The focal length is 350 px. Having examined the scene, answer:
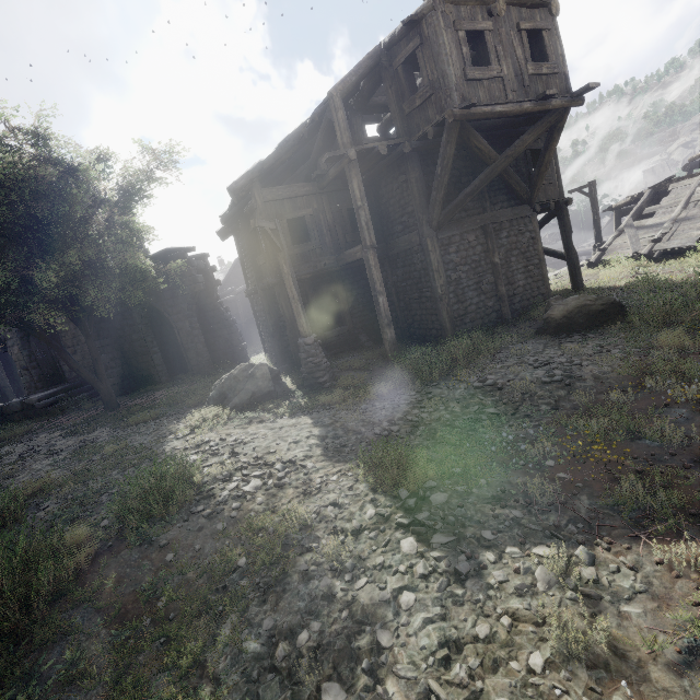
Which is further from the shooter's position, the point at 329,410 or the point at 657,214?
the point at 657,214

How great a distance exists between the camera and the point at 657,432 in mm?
4742

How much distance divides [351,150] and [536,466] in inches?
379

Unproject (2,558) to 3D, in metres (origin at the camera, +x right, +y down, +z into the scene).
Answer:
(-3.95, 2.37, 3.98)

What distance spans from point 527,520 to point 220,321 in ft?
67.4

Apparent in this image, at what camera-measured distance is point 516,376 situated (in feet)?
26.2

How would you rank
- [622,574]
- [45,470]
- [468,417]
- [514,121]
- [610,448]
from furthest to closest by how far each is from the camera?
1. [514,121]
2. [45,470]
3. [468,417]
4. [610,448]
5. [622,574]

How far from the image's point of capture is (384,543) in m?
4.11

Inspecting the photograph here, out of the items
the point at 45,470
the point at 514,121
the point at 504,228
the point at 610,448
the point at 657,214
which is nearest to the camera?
the point at 610,448

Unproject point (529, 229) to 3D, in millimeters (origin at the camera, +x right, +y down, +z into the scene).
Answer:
(6940, -4662, 13500)

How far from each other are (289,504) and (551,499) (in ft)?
11.3

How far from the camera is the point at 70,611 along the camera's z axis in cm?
386

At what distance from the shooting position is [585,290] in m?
14.8

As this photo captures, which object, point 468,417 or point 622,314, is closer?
point 468,417

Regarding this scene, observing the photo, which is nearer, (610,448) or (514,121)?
(610,448)

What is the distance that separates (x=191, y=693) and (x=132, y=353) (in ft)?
64.8

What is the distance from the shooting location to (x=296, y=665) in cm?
303

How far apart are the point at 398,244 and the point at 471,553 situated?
444 inches

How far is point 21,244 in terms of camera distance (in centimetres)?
1213

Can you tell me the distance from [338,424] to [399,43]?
11198 millimetres

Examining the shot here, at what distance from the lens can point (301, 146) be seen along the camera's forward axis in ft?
41.0

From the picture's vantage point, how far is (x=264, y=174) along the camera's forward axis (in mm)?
11977

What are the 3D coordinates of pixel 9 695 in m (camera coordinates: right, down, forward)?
(-3.04, 3.08, 3.12)
